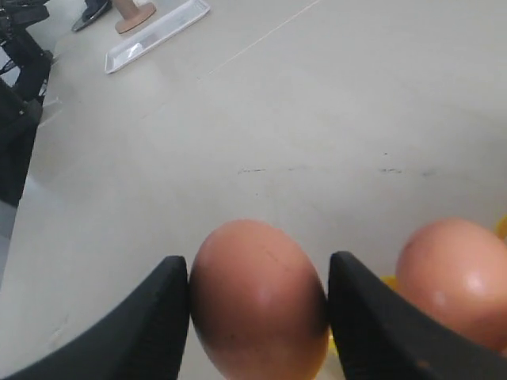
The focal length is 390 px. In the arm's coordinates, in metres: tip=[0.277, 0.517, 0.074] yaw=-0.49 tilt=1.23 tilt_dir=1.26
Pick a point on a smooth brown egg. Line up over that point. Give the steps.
Smooth brown egg: at (253, 317)
Where the gripper would land: (257, 284)
Offset right in the image ≈ 0.004 m
Offset up in the image ≈ -0.016 m
Image right, in the arm's axes = (cos(yaw), sin(yaw)) = (cos(-0.49), sin(-0.49)) = (0.882, -0.471)
Image up, in the arm's axes = (-sin(yaw), cos(yaw)) = (0.471, 0.882)
Move = offset right × image right + offset up × image up = 0.004 × (0.882, -0.471) + (-0.016) × (0.471, 0.882) = (-0.004, -0.016) m
Goal = tip + move = (0.277, 0.517) + (-0.004, -0.016) = (0.273, 0.501) m
Length of the move = √((-0.004)² + (-0.016)²) = 0.016 m
Lined up before moving (within 0.02 m)? 0.016 < 0.02, so yes
